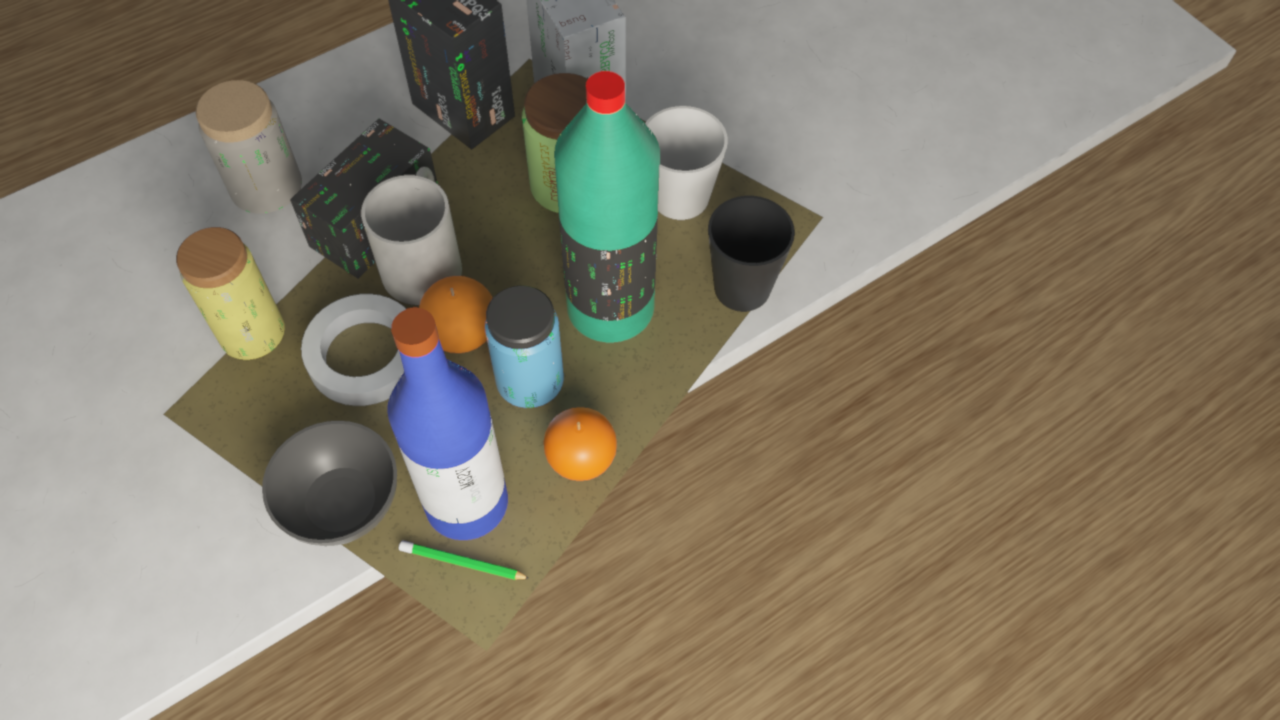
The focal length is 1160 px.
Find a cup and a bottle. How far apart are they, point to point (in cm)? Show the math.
Cup: at (687, 151), depth ≈ 121.2 cm
Bottle: at (608, 213), depth ≈ 95.7 cm
Gap in the image plane ≈ 12.4 cm
Depth gap = 121.2 - 95.7 = 25.5 cm
Total distance = √(gap in the image plane² + depth gap²) = √(12.4² + 25.5²) = 28.4 cm
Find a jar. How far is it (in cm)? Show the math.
Pixel: (248, 146)
Edges: (222, 83), (276, 210)
Size in pixels = √((276 - 222)² + (210 - 83)²) = 138 px
Real size ≈ 13.7 cm
Distance from the camera = focal length · real size / size in pixels = 1160 · 13.7 / 138 = 115.2 cm
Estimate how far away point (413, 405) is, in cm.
84.8
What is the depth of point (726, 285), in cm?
111.6
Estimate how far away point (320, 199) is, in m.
1.12
